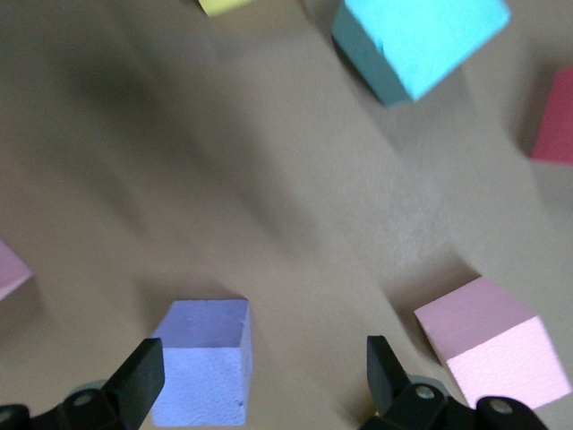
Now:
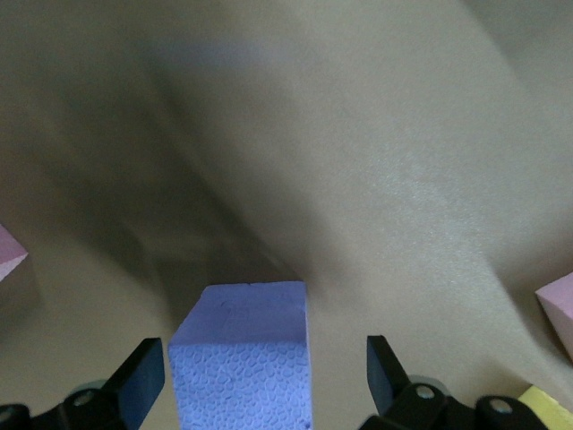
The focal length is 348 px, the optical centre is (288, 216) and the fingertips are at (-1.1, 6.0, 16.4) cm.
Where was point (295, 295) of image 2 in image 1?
[239, 311]
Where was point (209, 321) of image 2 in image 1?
[174, 329]
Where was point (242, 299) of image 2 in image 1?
[199, 313]
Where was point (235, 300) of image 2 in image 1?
[194, 313]
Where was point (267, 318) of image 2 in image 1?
[214, 329]
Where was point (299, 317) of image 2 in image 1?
[236, 329]
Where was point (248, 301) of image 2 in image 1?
[204, 315]
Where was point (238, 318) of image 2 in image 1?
[195, 328]
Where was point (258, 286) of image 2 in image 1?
[213, 302]
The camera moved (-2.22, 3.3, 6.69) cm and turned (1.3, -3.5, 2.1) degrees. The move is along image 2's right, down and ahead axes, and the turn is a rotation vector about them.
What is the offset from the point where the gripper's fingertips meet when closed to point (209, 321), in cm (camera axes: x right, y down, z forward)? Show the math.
Match in image 1: (174, 329)
Lens distortion: small, but the parallax is too slight for a reliable depth
Depth by eye ≈ 15.4 cm
Right of the camera = (x - centre x) × depth / focal length = (209 - 288) × 15.4 / 348 = -3.5 cm
Down from the camera = (y - centre y) × depth / focal length = (321 - 216) × 15.4 / 348 = 4.6 cm
From the fingertips = (right, down, depth) - fingertips = (-3.5, 4.6, 15.4) - (-1.1, 6.0, 16.4) = (-2.4, -1.4, -1.0) cm
Between the fingers? maybe
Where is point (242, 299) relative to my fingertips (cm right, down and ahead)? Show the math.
Match in image 1: (199, 313)
Lens distortion: small
With the camera's turn undone = (199, 313) rotated by (-1.3, 3.5, -2.1) degrees = (225, 323)
Shift in y = 323 - 299 = 24 px
Pixels from centre = 323 - 216 = 107 px
Depth = (focal length × move down - pixels from centre × move ahead) / shift = (348 × 3.3 - 107 × 6.69) / 24 = (1148.4 - 715.83) / 24 = 432.57 / 24 = 18.0 cm
Right of the camera = (x - centre x) × depth / focal length = (242 - 288) × 18.0 / 348 = -2.4 cm
Down from the camera = (y - centre y) × depth / focal length = (299 - 216) × 18.0 / 348 = 4.3 cm
From the fingertips = (right, down, depth) - fingertips = (-2.4, 4.3, 18.0) - (-1.1, 6.0, 16.4) = (-1.3, -1.7, 1.6) cm
Between the fingers? no
